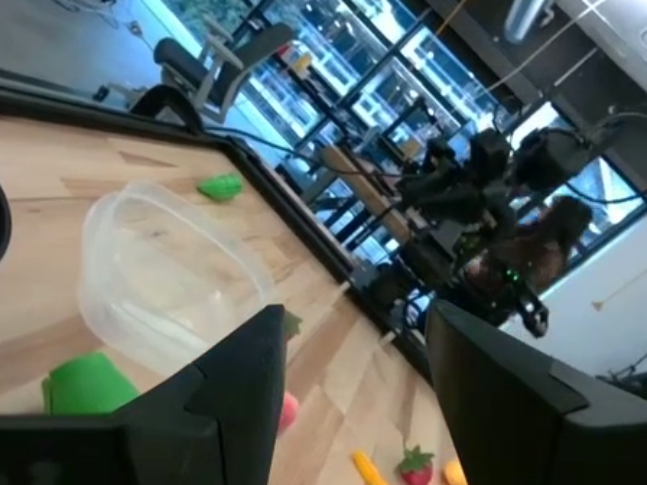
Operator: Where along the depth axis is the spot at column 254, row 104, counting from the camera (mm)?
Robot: About 4624 mm from the camera.
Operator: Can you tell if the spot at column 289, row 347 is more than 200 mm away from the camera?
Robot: yes
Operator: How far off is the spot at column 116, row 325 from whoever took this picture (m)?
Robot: Close to 0.313 m.
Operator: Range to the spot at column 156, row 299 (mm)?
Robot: Roughly 370 mm from the viewpoint.
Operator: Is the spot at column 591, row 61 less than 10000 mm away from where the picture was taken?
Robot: yes
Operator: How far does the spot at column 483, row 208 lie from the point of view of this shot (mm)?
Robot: Maybe 629 mm.
